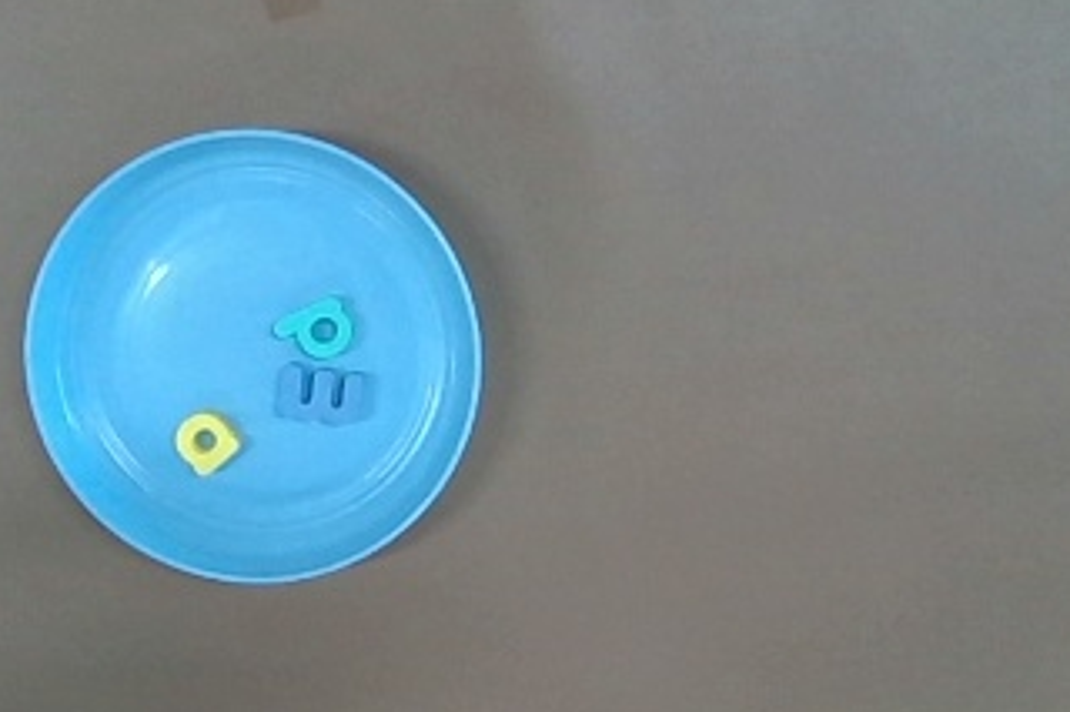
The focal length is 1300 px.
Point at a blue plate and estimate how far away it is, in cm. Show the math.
Location: (185, 272)
Edge pixels: (28, 356), (479, 356)
Size in pixels = 479 - 28 = 451 px
Real size ≈ 19.6 cm
Depth = focal length * real size / size in pixels = 1300 * 19.6 / 451 = 56.5 cm
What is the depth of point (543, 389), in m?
0.58
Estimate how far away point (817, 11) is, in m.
0.56
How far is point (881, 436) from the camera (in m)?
0.58
